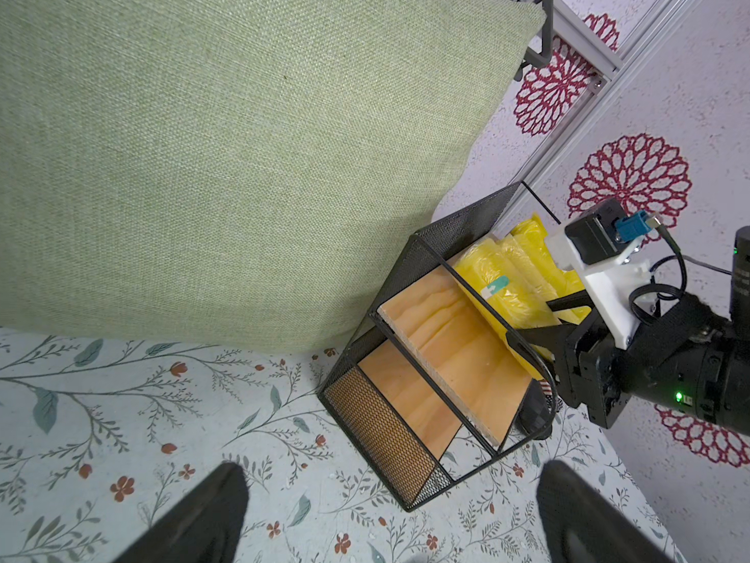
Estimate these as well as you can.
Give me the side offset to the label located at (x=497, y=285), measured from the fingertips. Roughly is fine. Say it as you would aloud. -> Right ten centimetres
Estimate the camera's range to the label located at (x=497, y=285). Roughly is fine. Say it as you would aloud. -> Thirty-five centimetres
